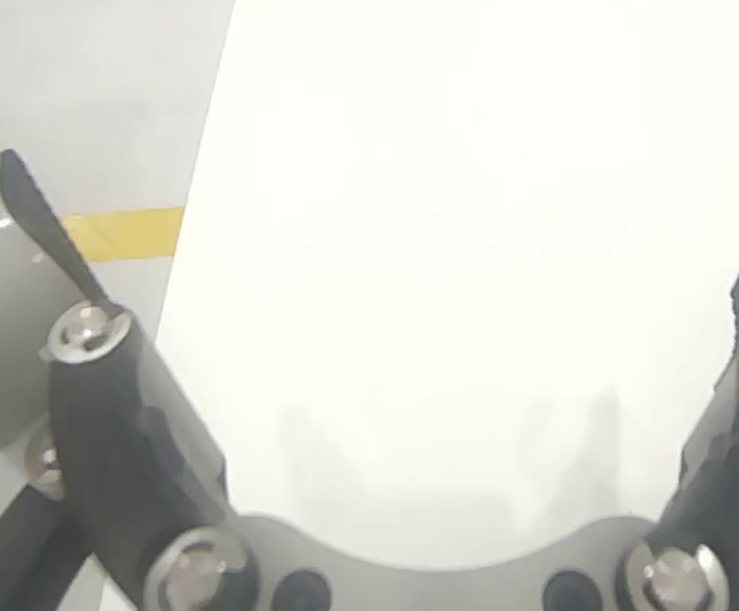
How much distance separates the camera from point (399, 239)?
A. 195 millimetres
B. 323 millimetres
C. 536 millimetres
B. 323 millimetres
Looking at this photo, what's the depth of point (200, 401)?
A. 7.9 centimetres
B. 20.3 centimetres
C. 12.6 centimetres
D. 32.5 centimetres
D. 32.5 centimetres
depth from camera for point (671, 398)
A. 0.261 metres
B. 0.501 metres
A. 0.261 metres
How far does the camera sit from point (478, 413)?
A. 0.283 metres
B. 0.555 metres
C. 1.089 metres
A. 0.283 metres
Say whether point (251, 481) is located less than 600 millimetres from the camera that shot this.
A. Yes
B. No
A. Yes
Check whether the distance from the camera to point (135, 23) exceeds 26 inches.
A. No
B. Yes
B. Yes
